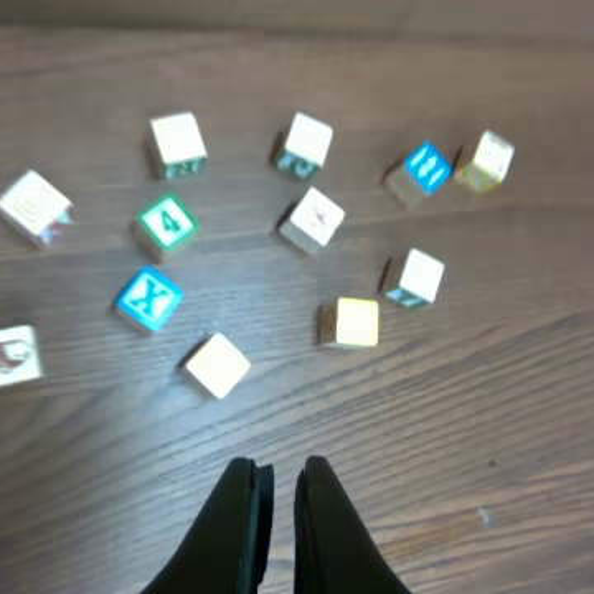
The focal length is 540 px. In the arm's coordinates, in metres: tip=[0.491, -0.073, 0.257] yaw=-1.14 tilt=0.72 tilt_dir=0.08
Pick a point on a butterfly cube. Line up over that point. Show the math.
Butterfly cube: pixel (5, 347)
Spot straight below the gripper: (145, 433)
Offset right in the picture ≈ -0.083 m
Offset up in the picture ≈ 0.048 m
Picture right, in the arm's axes = (cos(yaw), sin(yaw)) = (cos(-1.14), sin(-1.14)) = (0.418, -0.909)
Picture up, in the arm's axes = (-sin(yaw), cos(yaw)) = (0.909, 0.418)
Move = offset right * picture right + offset up * picture up = -0.083 * (0.418, -0.909) + 0.048 * (0.909, 0.418) = (0.009, 0.096) m
Goal = tip + move = (0.491, -0.073) + (0.009, 0.096) = (0.500, 0.023) m
Length of the move = sqrt(0.009^2 + 0.096^2) = 0.096 m
Lined up already (within 0.02 m)? 0.096 >= 0.02, so no
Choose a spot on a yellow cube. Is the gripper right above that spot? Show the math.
Yellow cube: pixel (350, 314)
Spot straight below the gripper: (145, 433)
Offset right in the picture ≈ 0.129 m
Offset up in the picture ≈ 0.079 m
Picture right, in the arm's axes = (cos(yaw), sin(yaw)) = (cos(-1.14), sin(-1.14)) = (0.418, -0.909)
Picture up, in the arm's axes = (-sin(yaw), cos(yaw)) = (0.909, 0.418)
Move = offset right * picture right + offset up * picture up = 0.129 * (0.418, -0.909) + 0.079 * (0.909, 0.418) = (0.126, -0.084) m
Goal = tip + move = (0.491, -0.073) + (0.126, -0.084) = (0.617, -0.157) m
Length of the move = sqrt(0.126^2 + (-0.084)^2) = 0.151 m
Lined up (within 0.02 m)? 0.151 >= 0.02, so no
